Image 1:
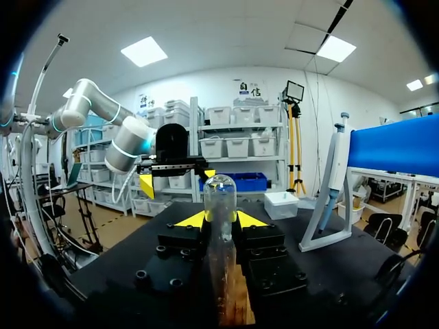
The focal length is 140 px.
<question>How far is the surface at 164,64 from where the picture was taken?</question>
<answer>Around 2.02 m.</answer>
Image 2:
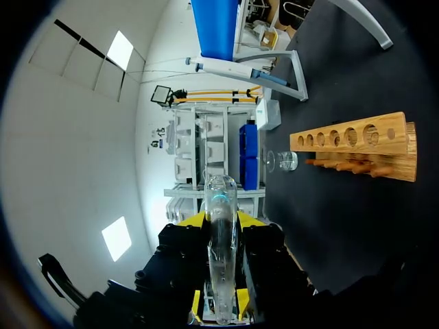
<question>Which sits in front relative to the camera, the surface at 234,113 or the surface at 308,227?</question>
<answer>Should be the surface at 308,227.</answer>
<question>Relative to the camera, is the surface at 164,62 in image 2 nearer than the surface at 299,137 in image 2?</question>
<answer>nope</answer>
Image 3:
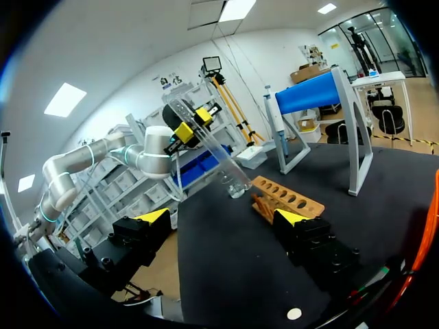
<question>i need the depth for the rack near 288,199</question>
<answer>About 0.27 m.</answer>
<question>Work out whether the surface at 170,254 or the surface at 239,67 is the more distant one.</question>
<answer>The surface at 239,67, by depth.</answer>
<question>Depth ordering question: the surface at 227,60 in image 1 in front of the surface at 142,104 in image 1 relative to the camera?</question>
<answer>yep</answer>
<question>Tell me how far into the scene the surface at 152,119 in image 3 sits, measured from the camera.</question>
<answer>Close to 1.70 m.</answer>
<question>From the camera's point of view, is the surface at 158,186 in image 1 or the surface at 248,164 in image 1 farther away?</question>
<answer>The surface at 248,164 in image 1 is more distant.</answer>
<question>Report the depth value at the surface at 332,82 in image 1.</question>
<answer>2.06 m, roughly.</answer>
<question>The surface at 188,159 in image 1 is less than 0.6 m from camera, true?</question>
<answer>yep</answer>
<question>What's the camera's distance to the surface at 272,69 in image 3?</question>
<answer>The camera is 2.61 m from the surface at 272,69 in image 3.</answer>
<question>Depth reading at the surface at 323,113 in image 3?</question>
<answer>Depth: 2.69 m.</answer>
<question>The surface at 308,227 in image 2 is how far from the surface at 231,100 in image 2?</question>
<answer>About 1.63 m apart.</answer>
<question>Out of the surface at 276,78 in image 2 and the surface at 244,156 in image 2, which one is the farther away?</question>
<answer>Probably the surface at 244,156 in image 2.</answer>
